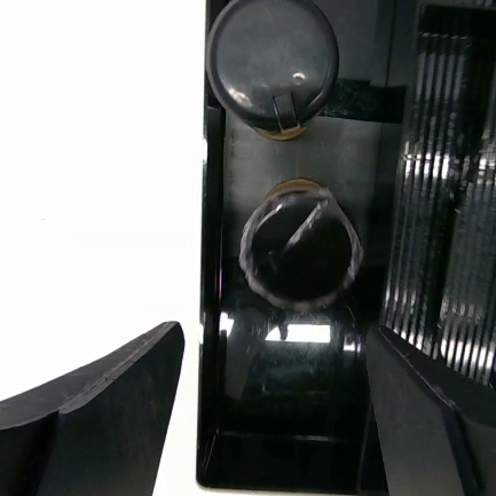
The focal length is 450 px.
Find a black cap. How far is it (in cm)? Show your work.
Pixel: (270, 48)
Opposite edges: (206, 66), (337, 66)
Apparent span = 337 − 206 = 131 px
True span ≈ 4.0 cm
Distance = focal length × true span ÷ apparent span = 450 × 4.0 ÷ 131 = 13.7 cm
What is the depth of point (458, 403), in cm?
8.1
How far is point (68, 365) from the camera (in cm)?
27.9
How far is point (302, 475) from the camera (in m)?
0.255
